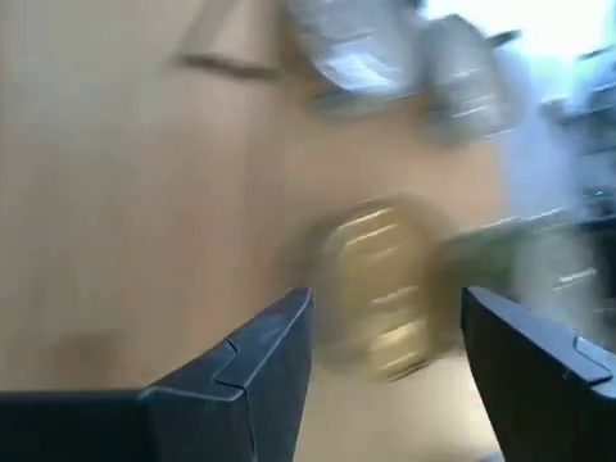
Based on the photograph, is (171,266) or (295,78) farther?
(295,78)

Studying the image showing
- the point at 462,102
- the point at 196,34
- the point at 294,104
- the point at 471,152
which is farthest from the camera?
the point at 471,152

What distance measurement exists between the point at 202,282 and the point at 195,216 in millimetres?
51

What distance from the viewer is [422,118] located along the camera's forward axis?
0.50m

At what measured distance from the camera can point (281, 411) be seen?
7.6 cm

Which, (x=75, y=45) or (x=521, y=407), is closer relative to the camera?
(x=521, y=407)

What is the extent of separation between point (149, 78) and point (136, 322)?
180mm

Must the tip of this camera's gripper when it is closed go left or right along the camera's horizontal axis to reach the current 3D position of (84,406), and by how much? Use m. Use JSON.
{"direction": "left", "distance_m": 0.042}

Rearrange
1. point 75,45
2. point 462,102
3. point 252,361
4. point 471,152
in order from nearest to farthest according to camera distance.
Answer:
point 252,361 → point 75,45 → point 462,102 → point 471,152

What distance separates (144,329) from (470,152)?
448 mm

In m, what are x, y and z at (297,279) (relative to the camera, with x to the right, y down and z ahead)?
(-0.008, 0.042, 0.371)

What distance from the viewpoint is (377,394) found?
0.40 metres

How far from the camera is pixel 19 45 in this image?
289 mm

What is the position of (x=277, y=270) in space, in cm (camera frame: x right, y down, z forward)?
(-2.4, 3.3, 36.2)

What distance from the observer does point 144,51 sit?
0.33 meters

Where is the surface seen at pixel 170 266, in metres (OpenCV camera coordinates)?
(-0.099, 0.026, 0.316)

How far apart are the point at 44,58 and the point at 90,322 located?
0.579ft

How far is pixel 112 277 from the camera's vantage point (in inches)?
11.64

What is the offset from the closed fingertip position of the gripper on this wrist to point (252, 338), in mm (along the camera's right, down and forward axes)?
(-33, 0, -31)

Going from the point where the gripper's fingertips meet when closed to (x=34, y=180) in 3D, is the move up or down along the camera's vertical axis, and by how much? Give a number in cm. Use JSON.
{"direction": "up", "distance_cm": 5.1}

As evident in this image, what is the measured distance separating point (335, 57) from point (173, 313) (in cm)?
29.6

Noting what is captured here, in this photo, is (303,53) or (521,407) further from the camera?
(303,53)

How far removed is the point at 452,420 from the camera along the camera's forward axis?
44.6cm

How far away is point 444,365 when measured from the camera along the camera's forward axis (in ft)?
1.48

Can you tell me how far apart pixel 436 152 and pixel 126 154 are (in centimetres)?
35.0

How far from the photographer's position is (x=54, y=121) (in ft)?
0.96

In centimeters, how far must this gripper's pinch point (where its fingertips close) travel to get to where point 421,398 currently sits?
36.9
